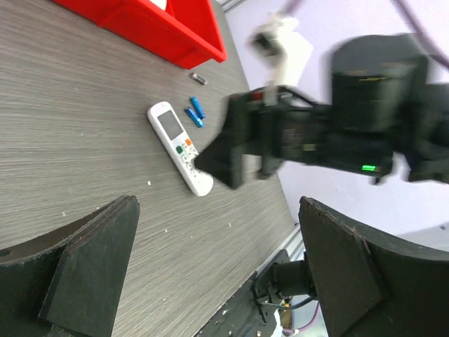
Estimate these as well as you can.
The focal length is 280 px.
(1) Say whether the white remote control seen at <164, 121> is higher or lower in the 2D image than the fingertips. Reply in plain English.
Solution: In the 2D image, the white remote control seen at <164, 121> appears higher than the fingertips.
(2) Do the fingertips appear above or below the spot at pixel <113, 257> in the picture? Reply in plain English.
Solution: In the picture, the fingertips are above the spot at pixel <113, 257>.
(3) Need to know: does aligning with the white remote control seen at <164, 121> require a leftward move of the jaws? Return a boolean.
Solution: True
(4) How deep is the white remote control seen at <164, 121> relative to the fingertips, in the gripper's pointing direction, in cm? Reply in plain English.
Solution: Along the gripper's pointing direction, the white remote control seen at <164, 121> lies ahead of the fingertips by 20.9 cm.
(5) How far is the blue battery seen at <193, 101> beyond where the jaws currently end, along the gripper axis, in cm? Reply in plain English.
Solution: The axial distance from the jaws to the blue battery seen at <193, 101> is 32.1 cm.
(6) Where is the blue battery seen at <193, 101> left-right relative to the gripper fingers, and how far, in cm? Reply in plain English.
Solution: The off-center distance of the blue battery seen at <193, 101> from the gripper centerline is 4.9 cm to the left.
